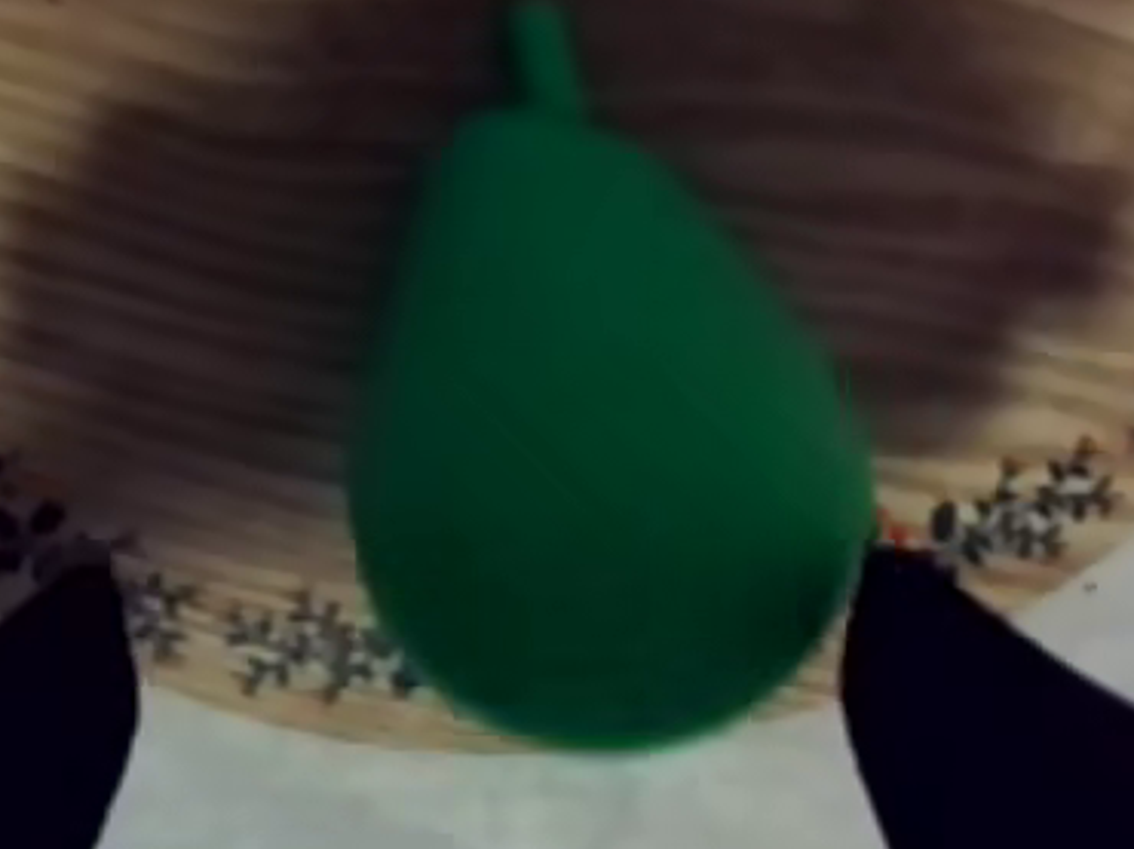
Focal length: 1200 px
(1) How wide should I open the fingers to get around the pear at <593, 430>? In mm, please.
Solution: 59
